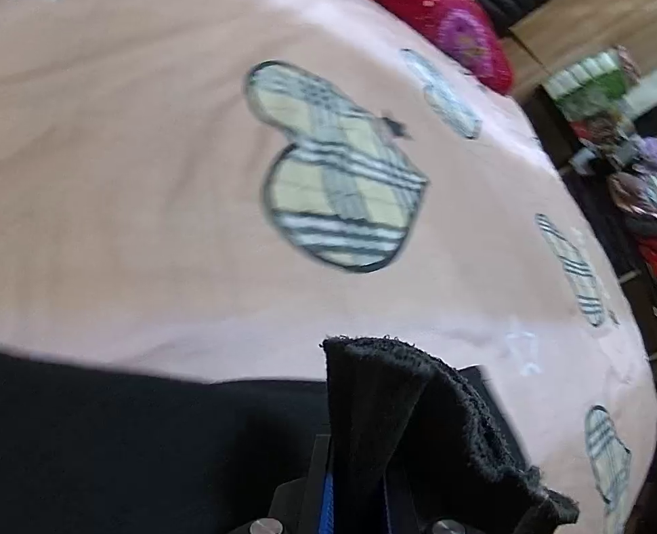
Relative to the camera, is the surface at (600,190) farther off than the surface at (401,78)? (Y/N)
Y
How much distance separates the camera from the surface at (461,7)? (Unit: centimetres) Round it. Reply in plain English.
Looks like 82 cm.
Not the pixel distance, the real one: how far is the surface at (403,281) from the surface at (565,97)? (Unit: centimetres) Round it. Reply in plain English.
~226 cm
